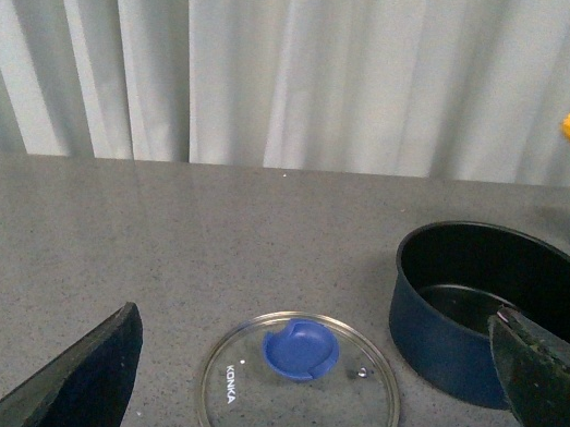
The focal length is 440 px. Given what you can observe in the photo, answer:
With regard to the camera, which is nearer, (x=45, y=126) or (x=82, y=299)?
(x=82, y=299)

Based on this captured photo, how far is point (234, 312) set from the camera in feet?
1.434

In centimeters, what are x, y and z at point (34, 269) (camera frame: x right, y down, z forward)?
(-29.0, 6.5, 48.9)

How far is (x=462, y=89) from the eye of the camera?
67.8cm

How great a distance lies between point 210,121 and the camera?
2.324 feet

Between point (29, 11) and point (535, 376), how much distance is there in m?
0.780

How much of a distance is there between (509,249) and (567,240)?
8.14 inches

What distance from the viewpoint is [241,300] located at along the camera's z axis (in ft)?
1.490

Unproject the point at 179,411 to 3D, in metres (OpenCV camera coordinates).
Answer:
(-0.084, 0.156, 0.334)

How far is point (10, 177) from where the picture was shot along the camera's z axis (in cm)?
70.2

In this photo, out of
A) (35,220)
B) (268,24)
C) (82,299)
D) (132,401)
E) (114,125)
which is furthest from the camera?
(114,125)

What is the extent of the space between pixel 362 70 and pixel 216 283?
15.47 inches

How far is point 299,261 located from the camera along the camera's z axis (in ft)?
1.695

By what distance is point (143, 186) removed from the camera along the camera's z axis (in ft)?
2.238

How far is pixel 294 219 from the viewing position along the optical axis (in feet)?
1.981

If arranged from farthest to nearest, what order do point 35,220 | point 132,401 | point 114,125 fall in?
point 114,125, point 35,220, point 132,401

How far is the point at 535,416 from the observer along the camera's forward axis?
85mm

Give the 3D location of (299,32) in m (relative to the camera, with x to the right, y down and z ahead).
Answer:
(0.020, -0.258, 0.628)

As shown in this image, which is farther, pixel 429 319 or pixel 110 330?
pixel 429 319

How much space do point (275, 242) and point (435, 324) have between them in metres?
0.257

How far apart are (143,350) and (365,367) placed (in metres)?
0.201

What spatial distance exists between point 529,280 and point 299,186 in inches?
14.18

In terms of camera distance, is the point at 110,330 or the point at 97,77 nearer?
the point at 110,330
